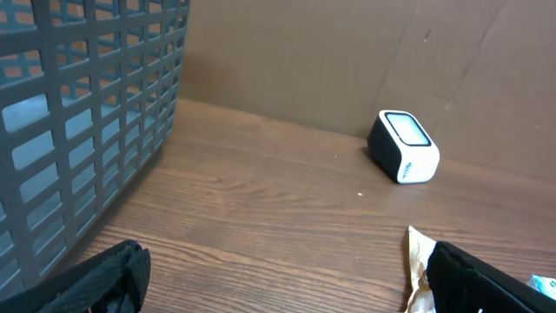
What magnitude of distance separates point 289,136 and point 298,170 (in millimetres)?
120

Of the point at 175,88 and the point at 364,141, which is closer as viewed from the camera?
the point at 175,88

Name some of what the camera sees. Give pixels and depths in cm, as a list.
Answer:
- scanner (404,145): 47.3 cm
- basket wall (78,113): 18.0 cm

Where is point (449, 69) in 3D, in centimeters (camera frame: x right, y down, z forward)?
(33.2, -17.2, 54.3)

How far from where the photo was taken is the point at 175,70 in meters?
0.345

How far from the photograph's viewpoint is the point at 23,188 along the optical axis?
6.37 inches

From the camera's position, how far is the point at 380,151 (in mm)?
519

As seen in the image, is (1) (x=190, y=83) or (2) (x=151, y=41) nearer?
(2) (x=151, y=41)

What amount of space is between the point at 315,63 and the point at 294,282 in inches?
16.82

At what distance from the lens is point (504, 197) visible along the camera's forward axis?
523mm

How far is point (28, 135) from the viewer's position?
145 mm

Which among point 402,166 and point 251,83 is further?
point 251,83

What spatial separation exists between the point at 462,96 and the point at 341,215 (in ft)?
1.293

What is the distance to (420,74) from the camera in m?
0.554

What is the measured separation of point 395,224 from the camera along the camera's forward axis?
1.285 feet

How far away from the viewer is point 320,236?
0.342 metres

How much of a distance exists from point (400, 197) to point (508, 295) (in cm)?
41.7

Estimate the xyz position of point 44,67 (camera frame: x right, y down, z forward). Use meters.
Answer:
(-0.121, -0.047, 0.145)
